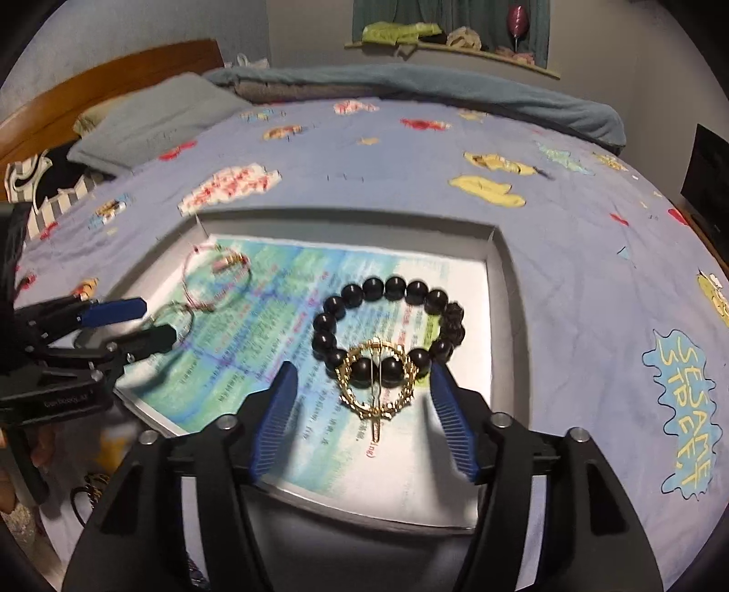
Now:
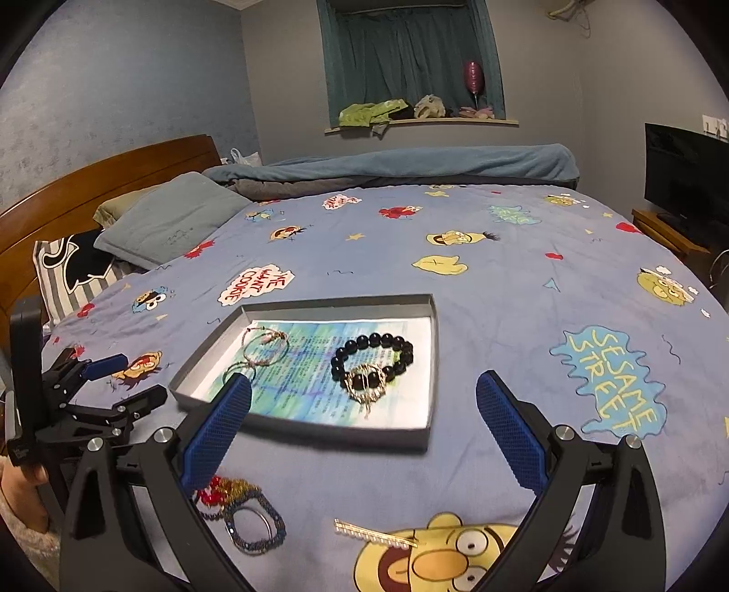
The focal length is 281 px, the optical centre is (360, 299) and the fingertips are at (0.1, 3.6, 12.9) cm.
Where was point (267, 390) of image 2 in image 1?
[203, 360]
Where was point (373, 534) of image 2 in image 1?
out of view
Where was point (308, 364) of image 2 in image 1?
[274, 319]
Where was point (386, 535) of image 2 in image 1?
out of view
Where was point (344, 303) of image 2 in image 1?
[348, 219]
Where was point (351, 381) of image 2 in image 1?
[348, 372]
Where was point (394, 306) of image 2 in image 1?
[430, 234]
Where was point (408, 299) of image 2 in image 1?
[455, 227]
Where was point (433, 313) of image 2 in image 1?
[499, 258]
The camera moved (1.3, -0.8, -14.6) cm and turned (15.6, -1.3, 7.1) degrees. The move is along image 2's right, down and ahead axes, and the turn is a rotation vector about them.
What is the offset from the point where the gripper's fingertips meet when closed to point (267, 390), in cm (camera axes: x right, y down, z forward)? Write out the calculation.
Match in image 1: (203, 360)
Lens distortion: significant, but it mostly cancels in the depth
Corrected for the turn = (203, 360) rotated by (-15.6, 1.3, -7.1) degrees = (208, 467)
Shift in y = 467 - 390 = 77 px
Pixels from centre = 467 - 299 = 168 px
Depth = (focal length * move down - pixels from centre * move ahead) / shift = (281 * (-0.8) - 168 * (-14.6)) / 77 = (-224.8 - (-2452.8)) / 77 = 2228 / 77 = 28.9 cm
Right of the camera ~ -10.3 cm
Down from the camera ~ 10.2 cm
From the fingertips = (right, down, depth) - fingertips = (-10.3, 10.2, 28.9) - (0.1, 3.6, 12.9) = (-10.4, 6.6, 16.0) cm
If I closed now, would that point be between the fingertips? no
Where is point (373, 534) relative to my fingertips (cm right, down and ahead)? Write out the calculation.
Match in image 1: out of view, so can't triangulate
Estimated depth ~ 14.9 cm
Right of the camera ~ 0.9 cm
Down from the camera ~ 16.9 cm
From the fingertips = (right, down, depth) - fingertips = (0.9, 16.9, 14.9) - (0.1, 3.6, 12.9) = (0.8, 13.3, 2.0) cm
If I closed now, would that point be between the fingertips? no
